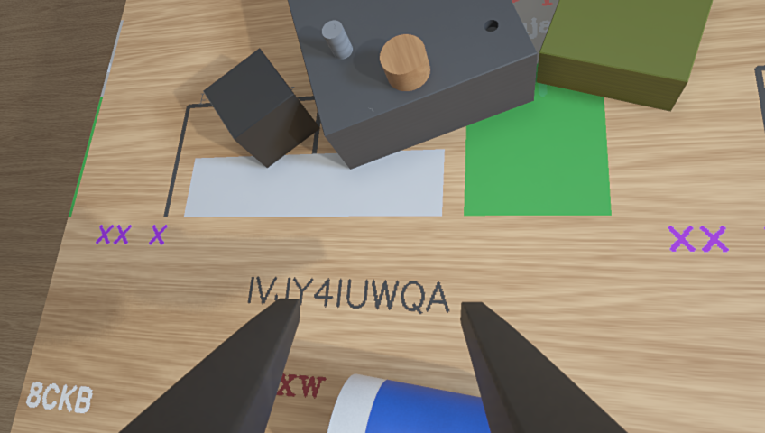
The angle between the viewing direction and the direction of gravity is 23 deg.
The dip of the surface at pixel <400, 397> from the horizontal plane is 53 deg.
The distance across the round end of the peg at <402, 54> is 0.02 m.
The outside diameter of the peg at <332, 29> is 0.01 m.
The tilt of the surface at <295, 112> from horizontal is 90 deg.
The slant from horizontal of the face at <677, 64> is 0 deg.
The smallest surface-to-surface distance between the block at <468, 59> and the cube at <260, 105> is 0.01 m.
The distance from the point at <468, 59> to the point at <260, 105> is 0.11 m.
